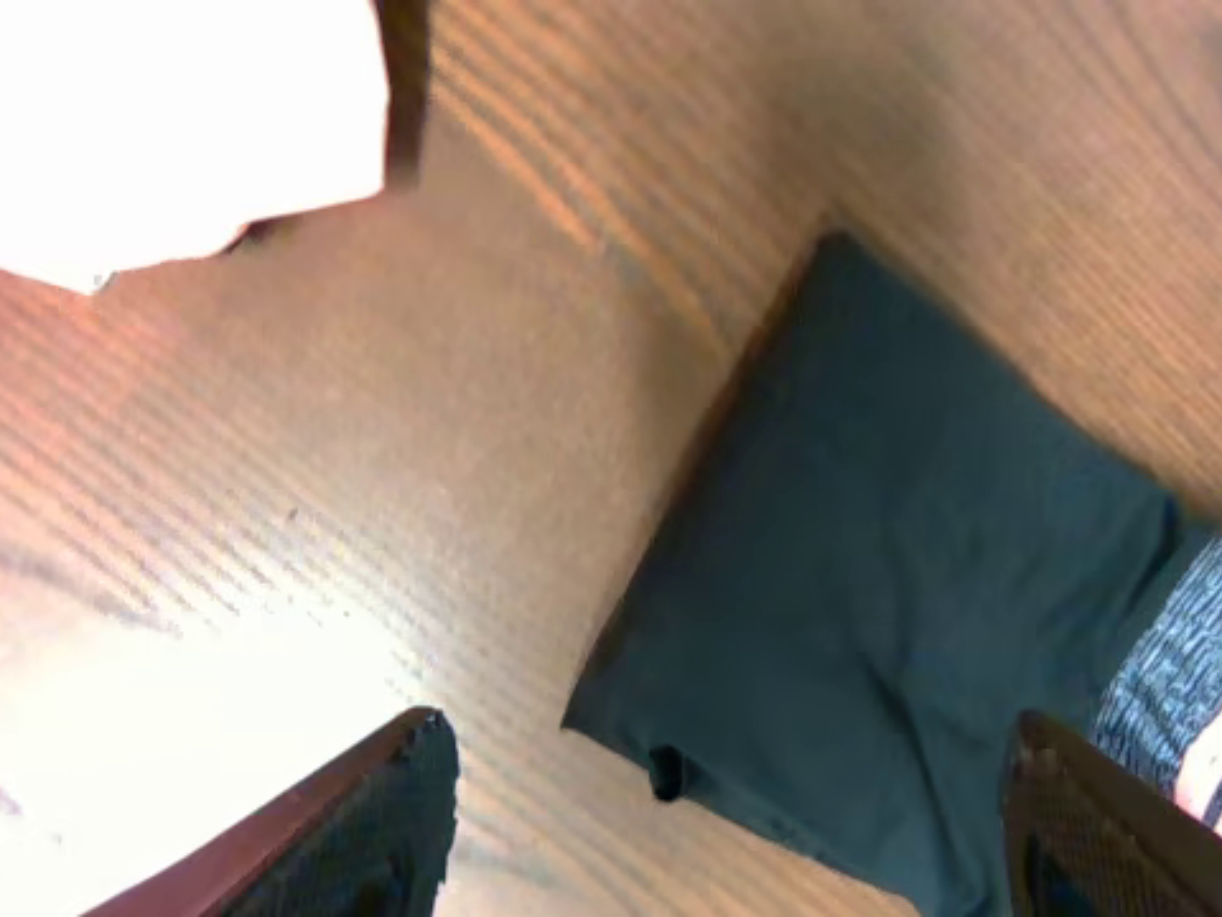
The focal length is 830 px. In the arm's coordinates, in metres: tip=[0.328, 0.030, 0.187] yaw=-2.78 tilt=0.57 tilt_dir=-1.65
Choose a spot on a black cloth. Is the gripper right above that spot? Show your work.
Black cloth: pixel (917, 559)
Spot straight below the gripper: (565, 584)
Offset right in the picture ≈ 0.132 m
Offset up in the picture ≈ 0.008 m
Picture right, in the arm's axes = (cos(yaw), sin(yaw)) = (cos(-2.78), sin(-2.78)) = (-0.935, -0.354)
Picture up, in the arm's axes = (-sin(yaw), cos(yaw)) = (0.354, -0.935)
Move = offset right · picture right + offset up · picture up = 0.132 · (-0.935, -0.354) + 0.008 · (0.354, -0.935) = (-0.121, -0.054) m
Goal = tip + move = (0.328, 0.030) + (-0.121, -0.054) = (0.207, -0.024) m
Length of the move = √((-0.121)² + (-0.054)²) = 0.133 m
Lined up (within 0.02 m)? 0.133 ≥ 0.02, so no
